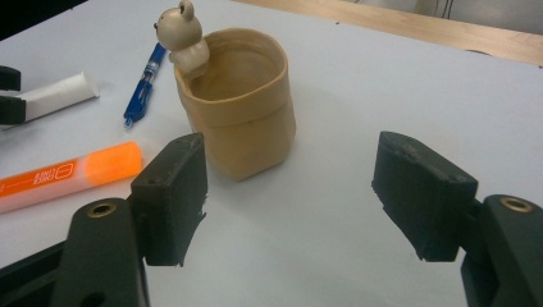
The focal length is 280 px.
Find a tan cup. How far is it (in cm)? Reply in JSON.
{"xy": [236, 100], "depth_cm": 14.3}
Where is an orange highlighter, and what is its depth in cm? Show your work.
Location: (112, 163)
Endpoints: (64, 161), (73, 191)
Apparent span = sqrt((73 - 64)^2 + (191 - 161)^2) = 31 px
Actual span ≈ 2.4 cm
Depth = focal length * actual span / apparent span = 280 * 2.4 / 31 = 21.7 cm
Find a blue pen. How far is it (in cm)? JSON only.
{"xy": [135, 113], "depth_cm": 24.9}
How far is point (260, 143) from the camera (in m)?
0.175
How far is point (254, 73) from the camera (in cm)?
20.5
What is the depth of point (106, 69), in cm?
31.6
